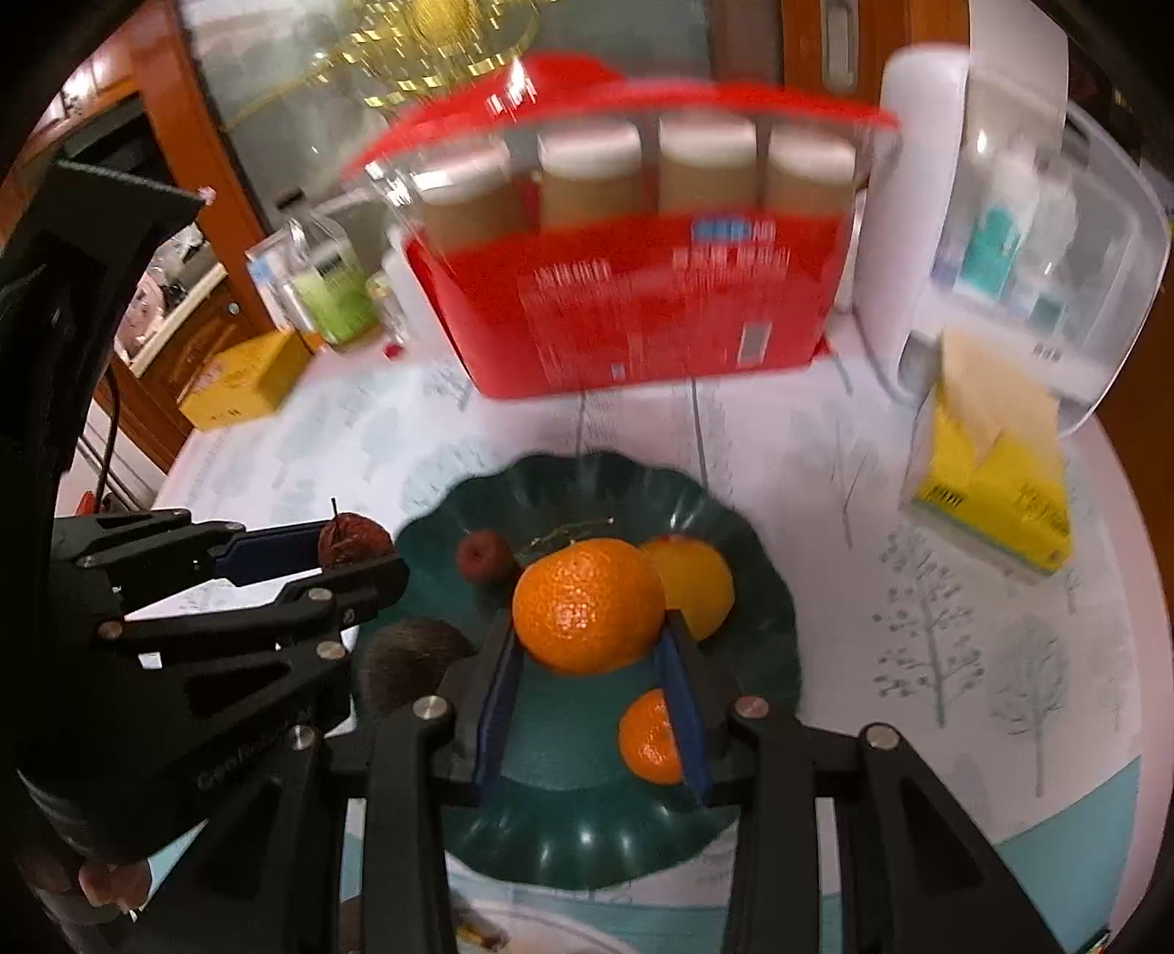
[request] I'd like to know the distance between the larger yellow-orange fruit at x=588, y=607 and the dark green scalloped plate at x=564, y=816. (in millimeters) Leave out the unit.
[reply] 151
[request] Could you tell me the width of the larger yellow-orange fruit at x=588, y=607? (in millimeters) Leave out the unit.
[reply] 38
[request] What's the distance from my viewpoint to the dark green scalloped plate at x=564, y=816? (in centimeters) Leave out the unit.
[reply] 18
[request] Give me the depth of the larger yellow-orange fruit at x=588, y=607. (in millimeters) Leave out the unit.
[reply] 102
